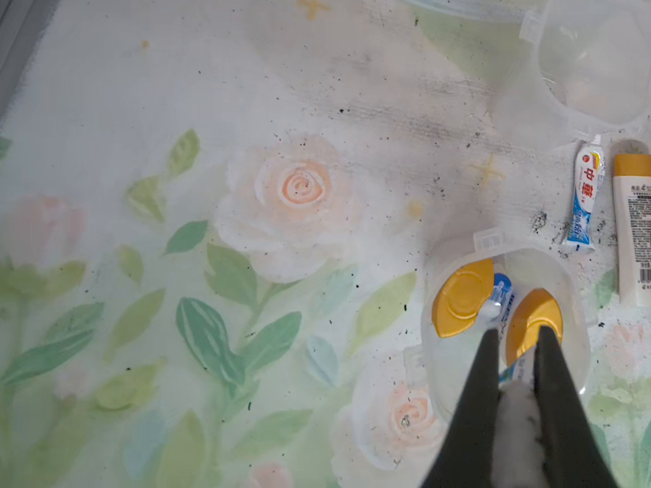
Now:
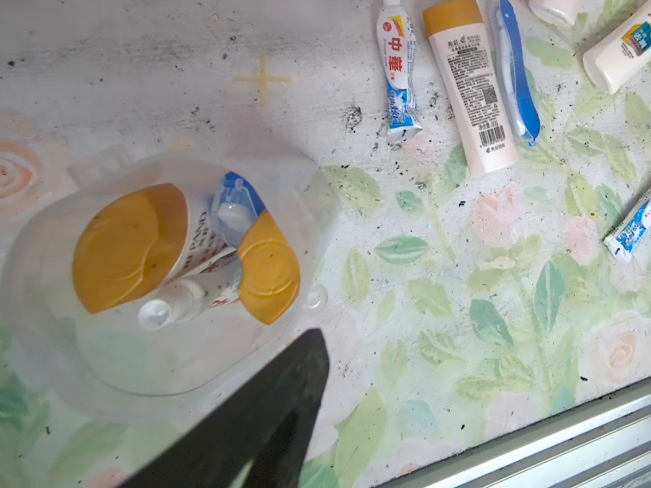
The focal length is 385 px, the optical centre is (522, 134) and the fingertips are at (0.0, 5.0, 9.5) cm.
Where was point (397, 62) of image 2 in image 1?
[589, 189]
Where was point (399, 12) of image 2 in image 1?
[598, 150]
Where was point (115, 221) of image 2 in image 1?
[469, 274]
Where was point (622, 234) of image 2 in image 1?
out of view
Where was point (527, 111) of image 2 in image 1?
out of view
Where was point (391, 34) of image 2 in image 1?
[587, 165]
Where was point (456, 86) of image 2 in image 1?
[630, 223]
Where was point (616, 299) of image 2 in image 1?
out of view
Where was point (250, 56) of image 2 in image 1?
[484, 151]
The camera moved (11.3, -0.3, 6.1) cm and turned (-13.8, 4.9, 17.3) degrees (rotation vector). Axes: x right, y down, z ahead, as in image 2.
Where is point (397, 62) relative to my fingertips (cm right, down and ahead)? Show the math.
Same point in image 1: (589, 189)
Lens distortion: small
Without the rotation = (589, 189) rotated by (13.8, -4.9, -17.3) degrees = (555, 80)
Disparity in x = 555 − 397 = 158 px
Pixels from centre = 555 − 522 = 33 px
Depth = (focal length × move right − pixels from centre × move ahead) / disparity = (385 × 11.3 − 33 × 6.1) / 158 = (4350.5 − 201.3) / 158 = 4149.2 / 158 = 26.3 cm
Right of the camera ≈ -8.5 cm
Down from the camera ≈ -4.6 cm
Offset = (right, down, depth) − fingertips = (-8.5, -4.6, 26.3) − (0.0, 5.0, 9.5) = (-8.5, -9.6, 16.8) cm
Between the fingers? no
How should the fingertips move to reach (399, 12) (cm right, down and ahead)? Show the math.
Same point in image 1: (598, 150)
Lens distortion: small
Without the rotation = (598, 150) rotated by (13.8, -4.9, -17.3) degrees = (553, 39)
Disparity in x = 553 − 399 = 154 px
Pixels from centre = 553 − 522 = 31 px
Depth = (focal length × move right − pixels from centre × move ahead) / disparity = (385 × 11.3 − 31 × 6.1) / 154 = (4350.5 − 189.1) / 154 = 4161.4 / 154 = 27.0 cm
Right of the camera ≈ -8.6 cm
Down from the camera ≈ -8.0 cm
Offset = (right, down, depth) − fingertips = (-8.6, -8.0, 27.0) − (0.0, 5.0, 9.5) = (-8.6, -13.0, 17.5) cm
Between the fingers? no
